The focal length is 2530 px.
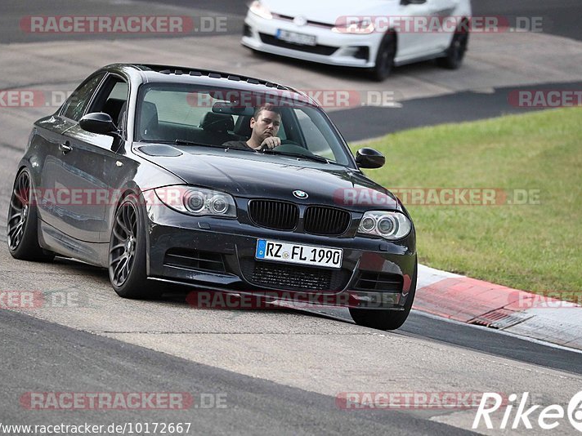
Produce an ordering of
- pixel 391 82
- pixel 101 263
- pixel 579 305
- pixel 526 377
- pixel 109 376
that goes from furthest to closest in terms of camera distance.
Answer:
1. pixel 391 82
2. pixel 579 305
3. pixel 101 263
4. pixel 526 377
5. pixel 109 376

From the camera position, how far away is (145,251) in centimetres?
1574

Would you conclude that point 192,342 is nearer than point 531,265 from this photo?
Yes

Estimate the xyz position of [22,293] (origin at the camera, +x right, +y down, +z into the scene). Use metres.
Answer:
(-1.68, 0.47, 15.85)

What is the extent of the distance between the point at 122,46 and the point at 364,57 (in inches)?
173

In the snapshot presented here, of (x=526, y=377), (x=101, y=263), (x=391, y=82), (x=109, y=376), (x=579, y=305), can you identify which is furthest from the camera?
(x=391, y=82)

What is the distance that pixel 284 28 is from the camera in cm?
4325

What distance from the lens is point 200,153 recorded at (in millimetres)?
17094

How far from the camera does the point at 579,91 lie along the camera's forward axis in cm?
4860

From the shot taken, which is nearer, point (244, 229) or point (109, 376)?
point (109, 376)

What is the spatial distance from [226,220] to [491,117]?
2722cm

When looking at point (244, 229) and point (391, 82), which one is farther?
point (391, 82)

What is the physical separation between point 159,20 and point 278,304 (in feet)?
107

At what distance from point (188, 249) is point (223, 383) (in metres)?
3.44

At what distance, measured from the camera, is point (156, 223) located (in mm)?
15640

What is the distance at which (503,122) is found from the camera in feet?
137

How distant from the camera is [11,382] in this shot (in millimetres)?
11703

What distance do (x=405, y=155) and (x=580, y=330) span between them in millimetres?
14972

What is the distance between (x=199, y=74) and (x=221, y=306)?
3175mm

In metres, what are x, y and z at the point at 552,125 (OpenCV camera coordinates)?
(4.33, -1.53, 41.75)

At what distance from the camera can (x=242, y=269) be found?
51.6 feet

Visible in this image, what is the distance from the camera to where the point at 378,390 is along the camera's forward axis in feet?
41.8

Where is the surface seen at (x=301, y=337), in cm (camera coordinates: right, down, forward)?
(6, 71, 1490)
